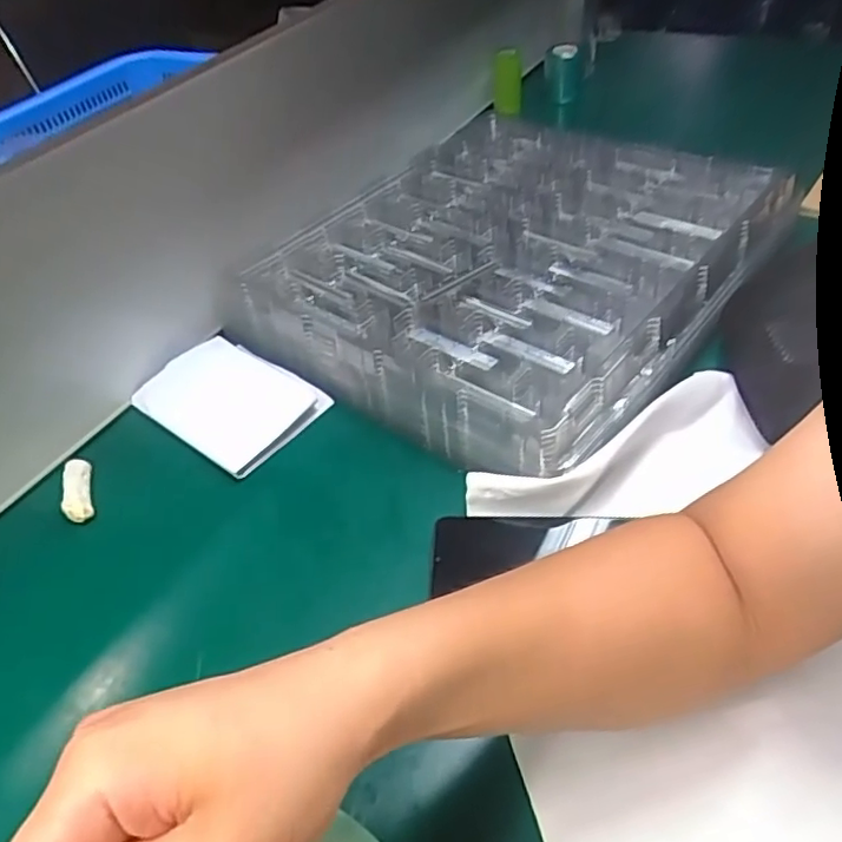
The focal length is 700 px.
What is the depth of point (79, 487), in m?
0.54
